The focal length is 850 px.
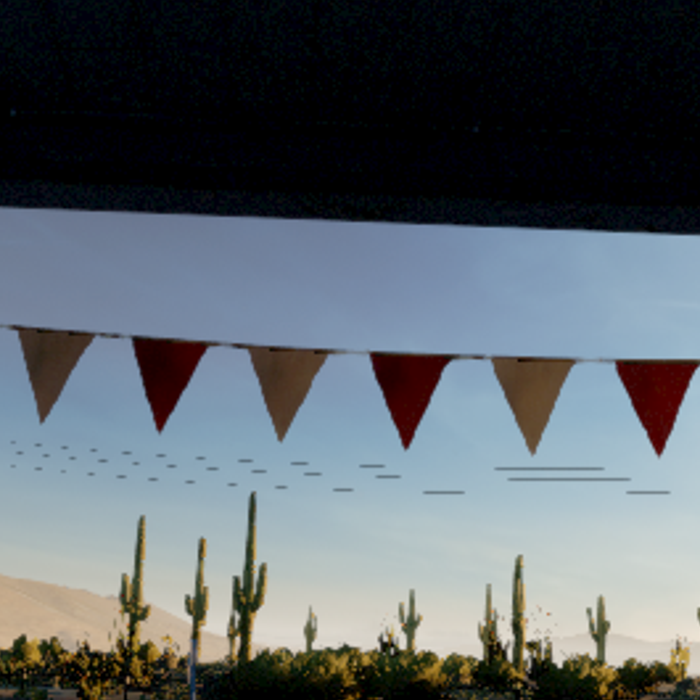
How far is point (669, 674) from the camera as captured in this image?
6237 cm

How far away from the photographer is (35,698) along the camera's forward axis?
783 inches

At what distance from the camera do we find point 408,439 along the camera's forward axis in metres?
3.52

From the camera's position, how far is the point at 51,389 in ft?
11.4
